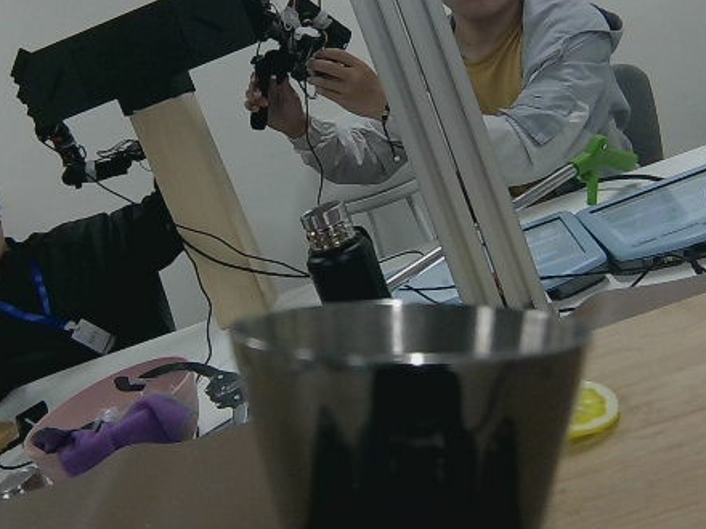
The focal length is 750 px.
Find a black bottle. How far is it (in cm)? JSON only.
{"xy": [345, 270], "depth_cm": 73.7}
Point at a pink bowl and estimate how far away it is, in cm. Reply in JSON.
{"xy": [89, 403], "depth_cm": 91.2}
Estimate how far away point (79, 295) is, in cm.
147.4
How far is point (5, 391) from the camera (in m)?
1.388
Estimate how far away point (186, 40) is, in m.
1.178
